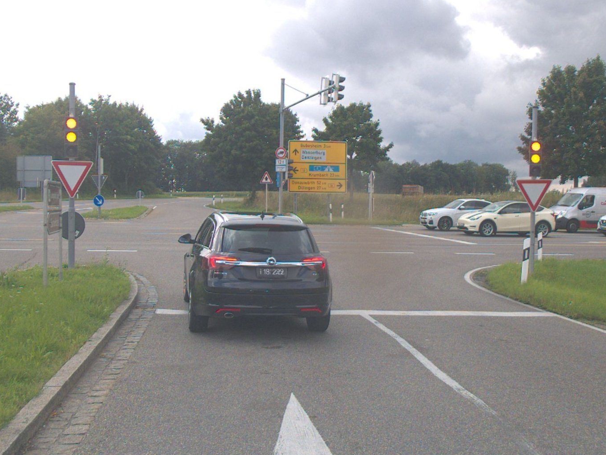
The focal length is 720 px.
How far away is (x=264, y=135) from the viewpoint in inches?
2721

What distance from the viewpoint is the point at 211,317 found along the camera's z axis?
8.85 metres

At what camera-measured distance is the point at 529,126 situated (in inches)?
2104

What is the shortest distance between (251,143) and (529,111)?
25647 millimetres

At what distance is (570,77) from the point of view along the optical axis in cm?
5266

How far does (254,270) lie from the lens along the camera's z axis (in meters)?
8.45

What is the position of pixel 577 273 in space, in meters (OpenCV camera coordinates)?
(6.65, 1.07, 17.59)

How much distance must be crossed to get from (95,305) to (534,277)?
1050 cm

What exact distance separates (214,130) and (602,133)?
3485cm

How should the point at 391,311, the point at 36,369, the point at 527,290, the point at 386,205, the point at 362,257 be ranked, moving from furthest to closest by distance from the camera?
the point at 386,205
the point at 362,257
the point at 527,290
the point at 391,311
the point at 36,369

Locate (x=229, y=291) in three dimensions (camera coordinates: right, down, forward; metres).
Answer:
(-0.85, 0.70, 8.26)

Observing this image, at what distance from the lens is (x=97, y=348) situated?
23.8 ft

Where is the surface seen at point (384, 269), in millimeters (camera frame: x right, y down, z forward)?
(2059, 1026, 18324)

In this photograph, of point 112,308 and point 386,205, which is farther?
point 386,205

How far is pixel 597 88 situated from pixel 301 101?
26.0 m

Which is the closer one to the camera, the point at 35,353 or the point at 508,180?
the point at 35,353

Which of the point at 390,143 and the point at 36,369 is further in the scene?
the point at 390,143

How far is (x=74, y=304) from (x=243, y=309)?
8.31 feet

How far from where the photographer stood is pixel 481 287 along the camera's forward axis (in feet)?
49.7

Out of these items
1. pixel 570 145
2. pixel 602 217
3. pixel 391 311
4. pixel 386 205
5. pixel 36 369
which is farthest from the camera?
pixel 386 205

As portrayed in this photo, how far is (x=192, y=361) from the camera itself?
7585 mm

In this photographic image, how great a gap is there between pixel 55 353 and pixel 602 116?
5119 centimetres

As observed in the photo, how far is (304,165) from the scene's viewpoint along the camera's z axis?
4039 cm
